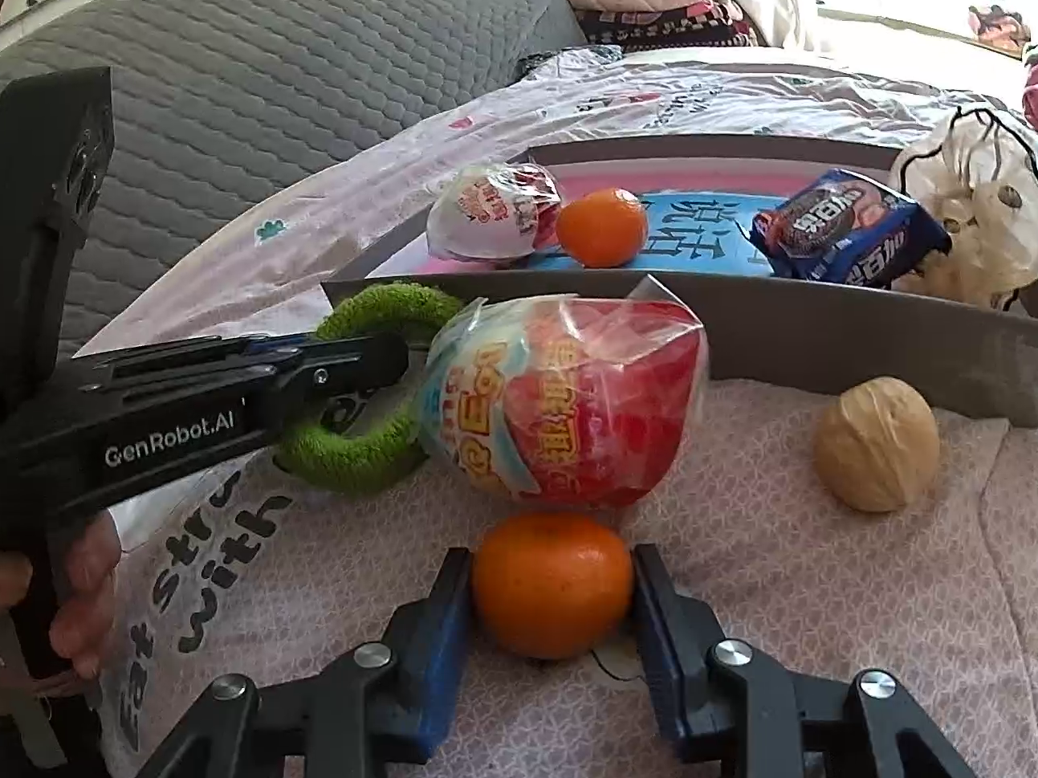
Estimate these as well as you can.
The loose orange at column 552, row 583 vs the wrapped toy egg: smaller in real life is the loose orange.
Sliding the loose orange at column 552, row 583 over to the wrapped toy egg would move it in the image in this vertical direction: up.
